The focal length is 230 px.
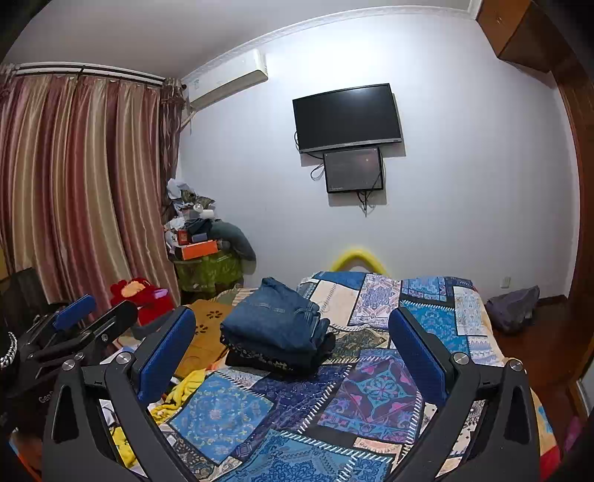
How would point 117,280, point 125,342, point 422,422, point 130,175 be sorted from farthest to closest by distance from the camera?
1. point 130,175
2. point 117,280
3. point 125,342
4. point 422,422

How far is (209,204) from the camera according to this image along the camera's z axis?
191.9 cm

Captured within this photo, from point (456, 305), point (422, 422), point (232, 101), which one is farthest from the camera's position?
point (232, 101)

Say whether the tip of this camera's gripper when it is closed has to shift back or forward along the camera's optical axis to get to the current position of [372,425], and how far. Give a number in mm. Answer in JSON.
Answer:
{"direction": "forward", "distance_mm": 176}

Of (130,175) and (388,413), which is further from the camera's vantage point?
(130,175)

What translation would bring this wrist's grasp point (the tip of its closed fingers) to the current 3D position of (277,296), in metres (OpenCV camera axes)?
(-0.039, 0.110, 0.529)

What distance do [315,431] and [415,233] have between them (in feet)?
4.646

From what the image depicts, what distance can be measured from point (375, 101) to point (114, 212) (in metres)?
2.044

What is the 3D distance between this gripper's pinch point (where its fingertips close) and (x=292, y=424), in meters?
0.374

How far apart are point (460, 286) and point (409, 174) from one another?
87.1cm

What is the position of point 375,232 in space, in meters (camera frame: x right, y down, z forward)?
(0.587, -0.093, 1.516)

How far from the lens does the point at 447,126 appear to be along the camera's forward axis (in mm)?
1112

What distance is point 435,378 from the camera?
0.069 metres

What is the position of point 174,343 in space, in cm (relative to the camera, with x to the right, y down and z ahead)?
(-5.4, 4.6, 9.0)

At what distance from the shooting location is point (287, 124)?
1566 millimetres

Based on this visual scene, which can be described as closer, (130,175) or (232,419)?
(232,419)

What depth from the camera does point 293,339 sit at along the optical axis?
0.476 metres

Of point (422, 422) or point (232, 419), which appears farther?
point (232, 419)

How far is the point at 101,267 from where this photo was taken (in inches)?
48.66

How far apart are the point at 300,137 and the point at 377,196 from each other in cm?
66.9

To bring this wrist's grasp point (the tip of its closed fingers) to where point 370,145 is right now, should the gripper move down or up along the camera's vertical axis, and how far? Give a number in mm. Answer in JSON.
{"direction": "up", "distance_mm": 692}

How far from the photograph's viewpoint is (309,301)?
2.090 feet

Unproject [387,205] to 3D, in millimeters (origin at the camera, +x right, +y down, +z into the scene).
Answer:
(655, -273, 1433)

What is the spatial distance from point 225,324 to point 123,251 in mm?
1458

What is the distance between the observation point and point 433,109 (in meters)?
1.118

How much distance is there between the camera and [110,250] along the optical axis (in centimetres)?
130.2

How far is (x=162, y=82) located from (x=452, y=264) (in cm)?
309.9
